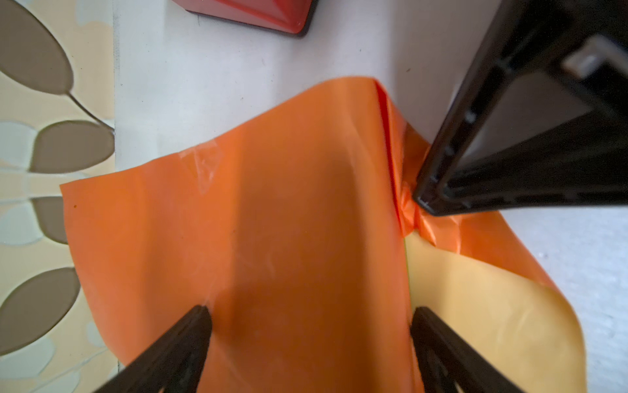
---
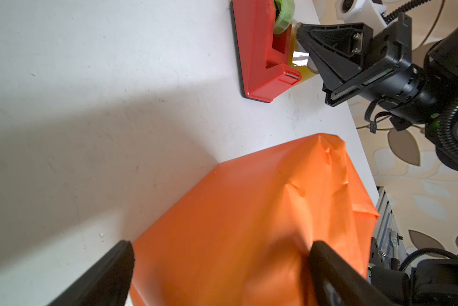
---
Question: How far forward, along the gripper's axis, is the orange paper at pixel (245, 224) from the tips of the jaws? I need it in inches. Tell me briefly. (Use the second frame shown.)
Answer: Around 0.4 inches forward.

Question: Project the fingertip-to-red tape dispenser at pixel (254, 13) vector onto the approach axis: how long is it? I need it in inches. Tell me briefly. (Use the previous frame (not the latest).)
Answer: 4.7 inches from the fingertips.

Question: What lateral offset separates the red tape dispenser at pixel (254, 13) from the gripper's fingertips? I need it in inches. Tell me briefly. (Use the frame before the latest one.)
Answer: Estimate: 1.4 inches left.

